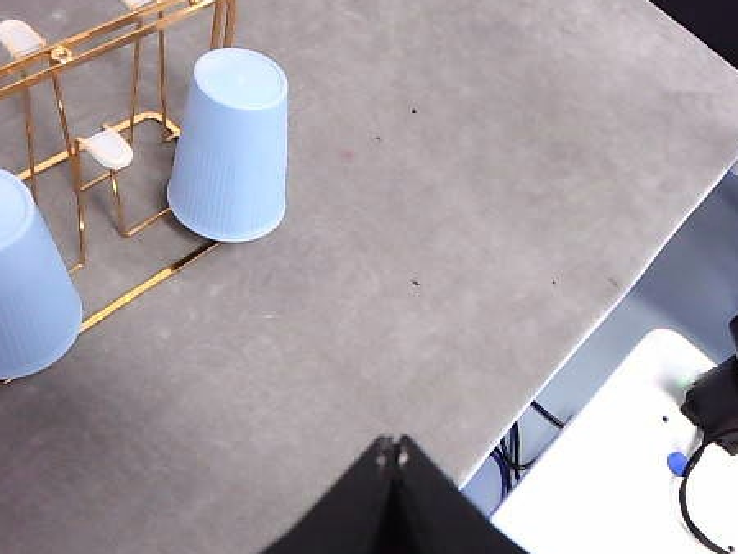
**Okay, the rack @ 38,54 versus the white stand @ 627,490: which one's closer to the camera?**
the rack

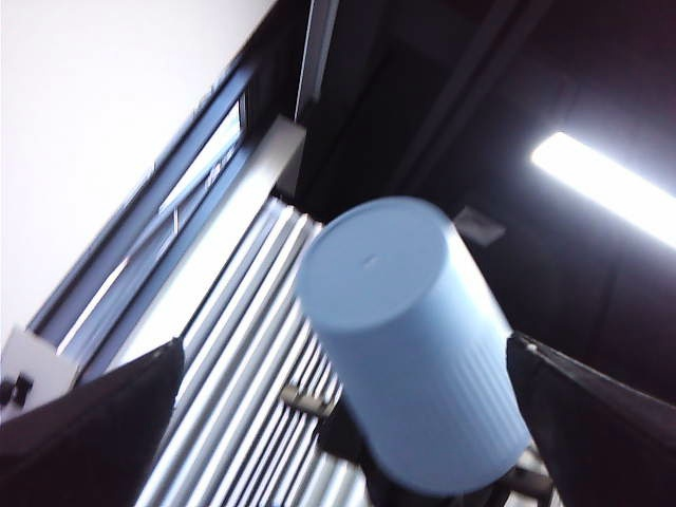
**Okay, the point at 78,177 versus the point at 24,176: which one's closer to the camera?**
the point at 24,176

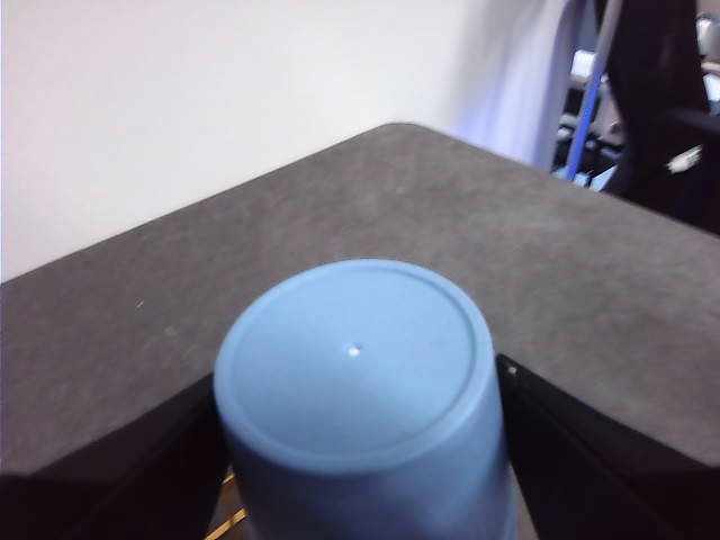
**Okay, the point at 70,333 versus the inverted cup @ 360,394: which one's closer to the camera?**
the inverted cup @ 360,394

